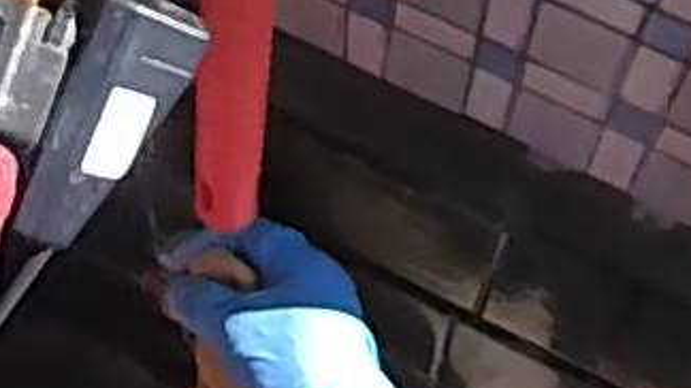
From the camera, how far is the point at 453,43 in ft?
1.83

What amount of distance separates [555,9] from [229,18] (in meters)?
0.15

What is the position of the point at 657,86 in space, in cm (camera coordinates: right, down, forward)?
(12.4, -4.3, 50.7)

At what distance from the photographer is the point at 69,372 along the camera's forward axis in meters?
1.10

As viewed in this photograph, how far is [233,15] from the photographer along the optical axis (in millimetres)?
418

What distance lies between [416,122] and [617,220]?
10.5cm

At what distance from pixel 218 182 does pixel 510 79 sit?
15.2 cm

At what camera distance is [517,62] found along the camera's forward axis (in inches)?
21.46

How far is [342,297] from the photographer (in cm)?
56.6

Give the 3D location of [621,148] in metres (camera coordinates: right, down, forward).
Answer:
(0.120, -0.020, 0.554)

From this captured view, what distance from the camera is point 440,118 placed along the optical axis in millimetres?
605

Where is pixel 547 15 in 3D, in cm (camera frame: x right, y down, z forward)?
(8.0, -7.1, 50.9)

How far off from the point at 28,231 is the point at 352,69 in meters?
0.30

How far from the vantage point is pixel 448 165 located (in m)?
0.60

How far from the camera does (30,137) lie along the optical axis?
31.4cm

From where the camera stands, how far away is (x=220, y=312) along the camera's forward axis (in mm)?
542

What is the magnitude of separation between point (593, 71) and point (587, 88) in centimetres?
1.3

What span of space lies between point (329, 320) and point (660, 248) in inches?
6.37
